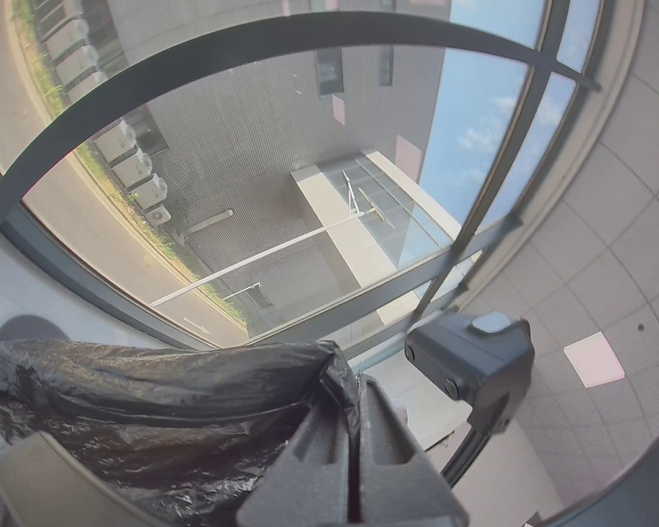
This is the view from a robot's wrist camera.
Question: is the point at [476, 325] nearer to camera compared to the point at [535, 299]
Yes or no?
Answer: Yes.

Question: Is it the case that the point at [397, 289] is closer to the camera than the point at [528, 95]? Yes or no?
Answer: No.

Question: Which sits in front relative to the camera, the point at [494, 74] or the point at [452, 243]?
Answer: The point at [494, 74].

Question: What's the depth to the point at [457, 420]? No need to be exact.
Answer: Around 7 feet.

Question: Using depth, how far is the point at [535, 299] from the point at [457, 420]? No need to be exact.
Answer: Around 5 feet.

